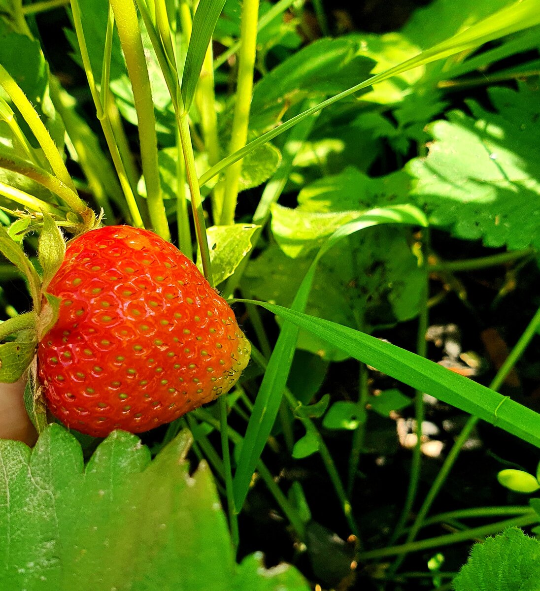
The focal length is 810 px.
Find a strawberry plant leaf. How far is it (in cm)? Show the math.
Location: (345, 283)
Endpoints: (244, 292), (423, 278)
Apparent size = sqrt((423 - 244)^2 + (292 - 278)^2) = 180 px
True size: about 4.0 cm
Depth = focal length * true size / apparent size = 810 * 4.0 / 180 = 18.0 cm
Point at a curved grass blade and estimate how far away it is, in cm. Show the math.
Location: (287, 349)
Endpoints: (235, 505), (375, 210)
Apparent size = sqrt((375 - 235)^2 + (505 - 210)^2) = 327 px
True size: about 6.1 cm
Depth = focal length * true size / apparent size = 810 * 6.1 / 327 = 15.1 cm
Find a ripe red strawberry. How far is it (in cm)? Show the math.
Location: (135, 336)
Endpoints: (126, 225), (142, 429)
Apparent size = sqrt((142 - 126)^2 + (429 - 225)^2) = 205 px
True size: about 3.4 cm
Depth = focal length * true size / apparent size = 810 * 3.4 / 205 = 13.4 cm
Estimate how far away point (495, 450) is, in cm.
18.9
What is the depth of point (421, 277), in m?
0.184
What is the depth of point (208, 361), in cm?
14.2
